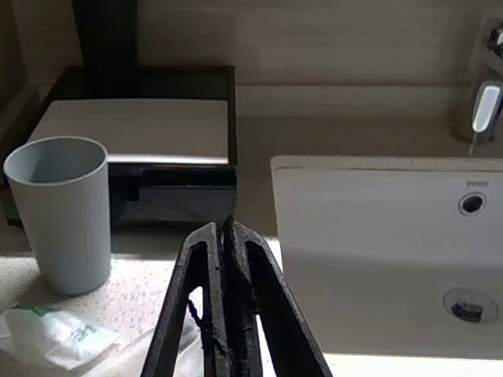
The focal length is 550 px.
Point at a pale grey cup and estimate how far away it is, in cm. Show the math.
Position in the image: (55, 167)
Edges: (54, 136), (62, 292)
Size in the image = sqrt((62 - 54)^2 + (292 - 136)^2) = 156 px
Actual size ≈ 12.4 cm
Depth = focal length * actual size / size in the image = 550 * 12.4 / 156 = 43.7 cm
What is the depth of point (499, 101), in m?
0.606
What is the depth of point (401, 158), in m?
0.623
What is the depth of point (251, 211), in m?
0.553
